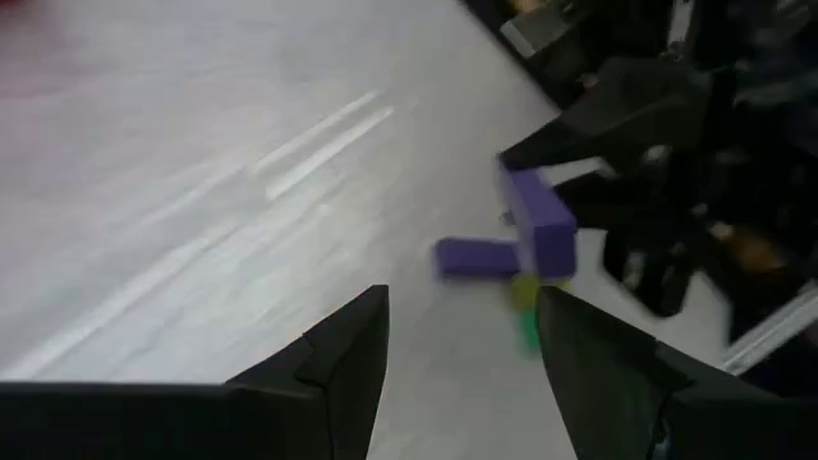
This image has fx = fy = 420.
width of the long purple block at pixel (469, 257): 1.1 in
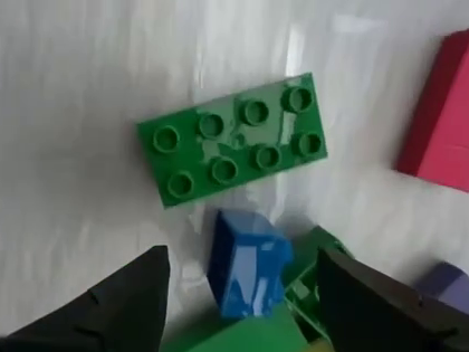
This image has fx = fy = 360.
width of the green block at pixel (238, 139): 1.2 in
